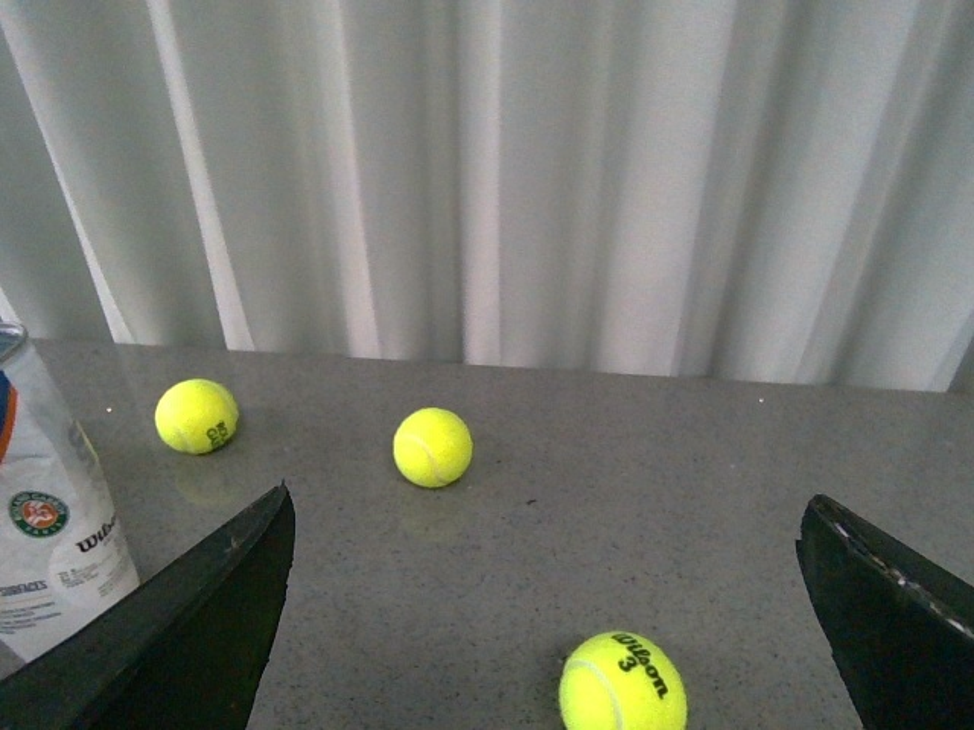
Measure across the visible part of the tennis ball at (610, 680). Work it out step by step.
Physical size: about 6.3 cm
Edge pixels: (562, 680), (681, 680)
Size in the image = 681 - 562 = 119 px
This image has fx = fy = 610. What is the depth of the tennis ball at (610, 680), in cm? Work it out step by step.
Depth = focal length * physical size / size in the image = 610 * 6.3 / 119 = 32.3 cm
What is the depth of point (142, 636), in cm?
6.6
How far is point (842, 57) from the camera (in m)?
0.539
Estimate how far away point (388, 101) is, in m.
0.584
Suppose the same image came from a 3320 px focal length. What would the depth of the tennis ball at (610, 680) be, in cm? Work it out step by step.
Depth = focal length * physical size / size in the image = 3320 * 6.3 / 119 = 175.8 cm
